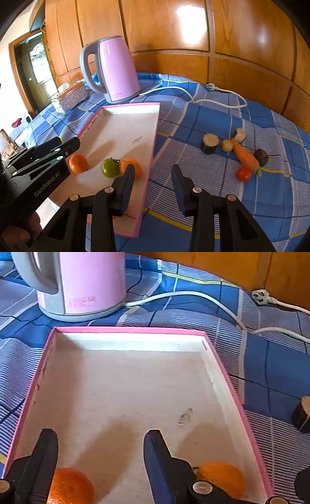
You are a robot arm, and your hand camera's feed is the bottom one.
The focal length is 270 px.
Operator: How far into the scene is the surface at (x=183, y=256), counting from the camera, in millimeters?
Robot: Its depth is about 499 millimeters.
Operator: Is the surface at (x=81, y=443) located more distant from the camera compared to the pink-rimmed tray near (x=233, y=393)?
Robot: no
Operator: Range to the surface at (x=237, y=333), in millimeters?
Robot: 363 millimeters from the camera.
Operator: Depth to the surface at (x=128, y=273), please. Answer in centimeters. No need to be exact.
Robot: 51 centimeters or so.
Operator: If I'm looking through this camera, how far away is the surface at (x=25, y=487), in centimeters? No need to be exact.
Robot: Depth: 7 centimeters.
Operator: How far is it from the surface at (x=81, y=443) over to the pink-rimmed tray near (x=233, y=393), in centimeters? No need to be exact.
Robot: It comes to 15 centimeters.
